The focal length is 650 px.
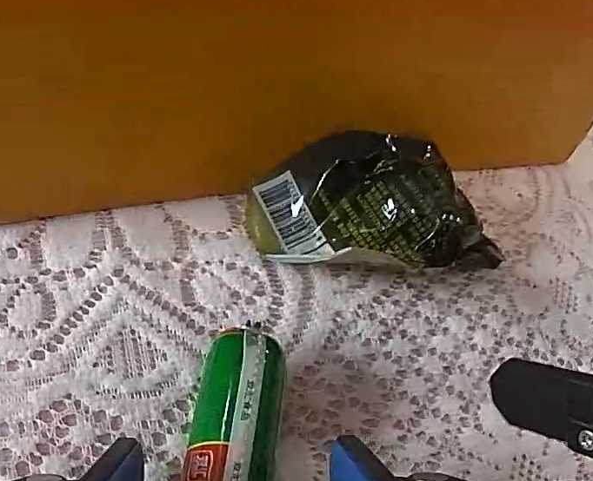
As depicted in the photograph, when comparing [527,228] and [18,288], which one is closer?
[18,288]

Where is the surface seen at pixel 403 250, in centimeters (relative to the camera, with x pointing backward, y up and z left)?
(-22.2, -0.3, -3.7)

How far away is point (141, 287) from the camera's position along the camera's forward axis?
20.1 centimetres

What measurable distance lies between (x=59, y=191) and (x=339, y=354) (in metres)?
0.11

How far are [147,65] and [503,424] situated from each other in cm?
15.8

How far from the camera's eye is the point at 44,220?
21.2 cm

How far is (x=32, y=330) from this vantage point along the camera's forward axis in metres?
0.18

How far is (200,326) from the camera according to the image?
0.20m

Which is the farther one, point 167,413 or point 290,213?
point 290,213

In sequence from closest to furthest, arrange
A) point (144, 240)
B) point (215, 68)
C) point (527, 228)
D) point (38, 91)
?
point (38, 91)
point (215, 68)
point (144, 240)
point (527, 228)

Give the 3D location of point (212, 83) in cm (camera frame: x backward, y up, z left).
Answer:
(-19.8, 4.9, 2.6)

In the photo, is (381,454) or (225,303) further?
(225,303)

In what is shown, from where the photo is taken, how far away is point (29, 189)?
0.652ft

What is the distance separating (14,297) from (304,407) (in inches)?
3.79

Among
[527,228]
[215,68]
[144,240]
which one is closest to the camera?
[215,68]

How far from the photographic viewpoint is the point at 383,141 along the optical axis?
0.24 metres

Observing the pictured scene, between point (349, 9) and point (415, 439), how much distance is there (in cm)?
13.4

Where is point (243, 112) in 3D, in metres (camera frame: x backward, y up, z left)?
(-0.212, 0.043, 0.017)

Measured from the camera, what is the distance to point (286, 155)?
0.23m

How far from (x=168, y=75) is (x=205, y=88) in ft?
0.04

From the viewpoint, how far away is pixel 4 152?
184mm

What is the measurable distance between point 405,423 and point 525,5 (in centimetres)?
15.6

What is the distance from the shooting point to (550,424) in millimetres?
144
